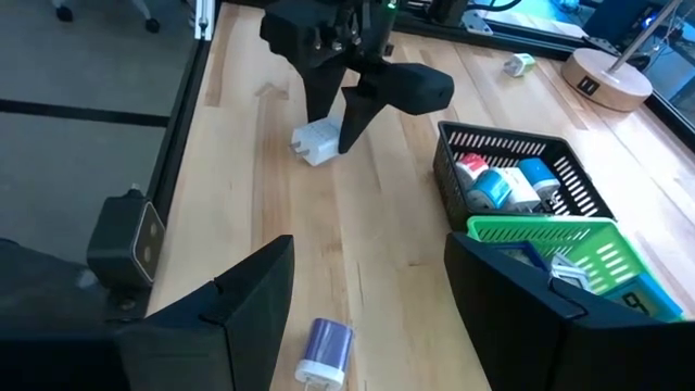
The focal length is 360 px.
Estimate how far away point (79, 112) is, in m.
1.346
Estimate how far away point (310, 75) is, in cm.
32.5
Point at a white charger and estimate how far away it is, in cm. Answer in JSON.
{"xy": [317, 136], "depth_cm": 33.9}
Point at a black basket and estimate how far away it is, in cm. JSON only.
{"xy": [503, 147], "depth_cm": 37.9}
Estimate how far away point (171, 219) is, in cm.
28.1
